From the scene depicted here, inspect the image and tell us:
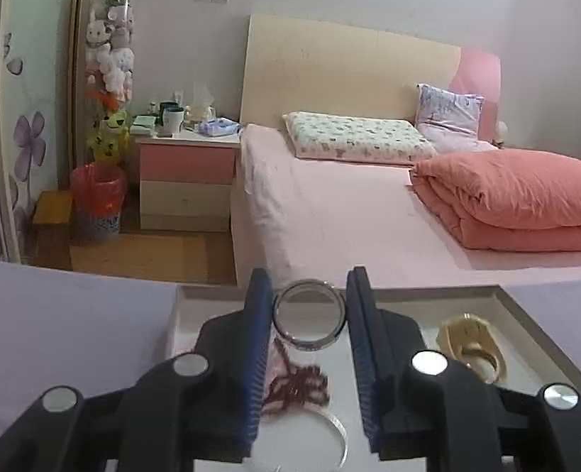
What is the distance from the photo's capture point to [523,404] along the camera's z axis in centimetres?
7.0

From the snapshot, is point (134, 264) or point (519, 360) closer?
point (519, 360)

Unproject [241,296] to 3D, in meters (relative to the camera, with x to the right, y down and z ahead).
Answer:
(-0.043, 0.053, 0.381)

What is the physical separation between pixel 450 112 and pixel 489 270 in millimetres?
1265

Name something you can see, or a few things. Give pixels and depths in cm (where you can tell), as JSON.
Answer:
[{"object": "yellow bracelet", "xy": [470, 346]}, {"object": "silver ring", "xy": [312, 345]}, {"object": "thin silver bangle", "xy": [312, 462]}, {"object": "dark red bracelet", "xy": [301, 389]}, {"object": "nightstand", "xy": [188, 174], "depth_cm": 189.4}, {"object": "pink bed", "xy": [346, 210], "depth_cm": 140.4}]

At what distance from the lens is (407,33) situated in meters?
2.095

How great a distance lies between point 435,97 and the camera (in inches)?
82.73

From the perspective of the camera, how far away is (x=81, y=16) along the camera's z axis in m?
1.729

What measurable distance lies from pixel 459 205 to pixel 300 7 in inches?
51.69

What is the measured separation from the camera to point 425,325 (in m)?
0.404

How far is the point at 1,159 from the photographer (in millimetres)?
1223

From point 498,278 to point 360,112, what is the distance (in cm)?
132.4

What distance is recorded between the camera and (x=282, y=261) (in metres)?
1.107

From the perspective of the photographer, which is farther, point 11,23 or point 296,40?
point 296,40

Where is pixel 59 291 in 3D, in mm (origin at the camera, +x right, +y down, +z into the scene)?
(-223, 60, 378)

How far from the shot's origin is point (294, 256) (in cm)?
111.5

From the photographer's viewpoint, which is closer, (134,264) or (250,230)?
(250,230)

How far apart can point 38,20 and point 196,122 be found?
0.887 meters
